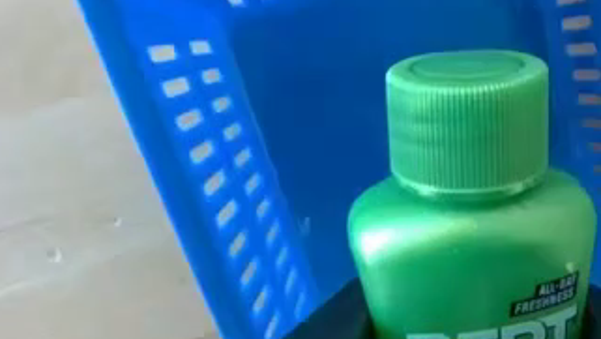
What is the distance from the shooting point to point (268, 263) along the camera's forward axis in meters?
0.15

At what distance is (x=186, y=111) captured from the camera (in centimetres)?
13.3

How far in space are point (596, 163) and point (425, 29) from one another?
6.2 centimetres

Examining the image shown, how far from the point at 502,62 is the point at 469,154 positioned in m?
0.02

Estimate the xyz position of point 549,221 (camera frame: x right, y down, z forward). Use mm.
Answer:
(33, 7, 77)

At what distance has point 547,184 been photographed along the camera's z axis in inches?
3.17

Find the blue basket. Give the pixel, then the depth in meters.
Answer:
[266,66], 0.170 meters

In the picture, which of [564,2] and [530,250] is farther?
[564,2]

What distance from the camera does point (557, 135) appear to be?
0.560ft

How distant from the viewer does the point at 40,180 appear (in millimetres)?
180

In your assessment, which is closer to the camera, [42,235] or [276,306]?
[276,306]

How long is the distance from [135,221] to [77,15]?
0.06 metres

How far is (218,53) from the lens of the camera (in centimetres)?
16.3

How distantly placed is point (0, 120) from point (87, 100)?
0.074 feet

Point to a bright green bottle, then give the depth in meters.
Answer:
(470,280), 0.076 meters

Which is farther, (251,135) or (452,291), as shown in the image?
(251,135)

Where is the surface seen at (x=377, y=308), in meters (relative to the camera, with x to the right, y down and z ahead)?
(0.011, 0.020, 0.086)

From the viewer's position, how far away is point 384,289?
0.08m

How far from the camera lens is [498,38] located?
0.547 feet
